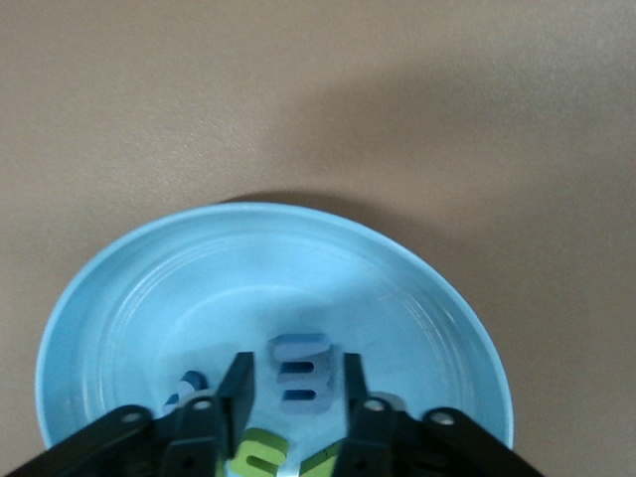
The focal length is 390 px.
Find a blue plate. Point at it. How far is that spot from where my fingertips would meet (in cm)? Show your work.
Where the fingertips would meet: pixel (297, 388), depth ≈ 16.4 cm
Blue plate: pixel (195, 288), depth ≈ 16.9 cm
Ahead = object depth − fingertip depth = 16.9 − 16.4 = 0.5 cm
Right of the fingertips ≈ -4.5 cm
Down from the fingertips ≈ -4.2 cm
Distance = √(ahead² + right² + down²) = √(0.5² + (-4.5)² + (-4.2)²) = 6.2 cm
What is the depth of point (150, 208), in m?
0.167
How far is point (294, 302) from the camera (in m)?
0.168
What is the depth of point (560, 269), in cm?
16.0
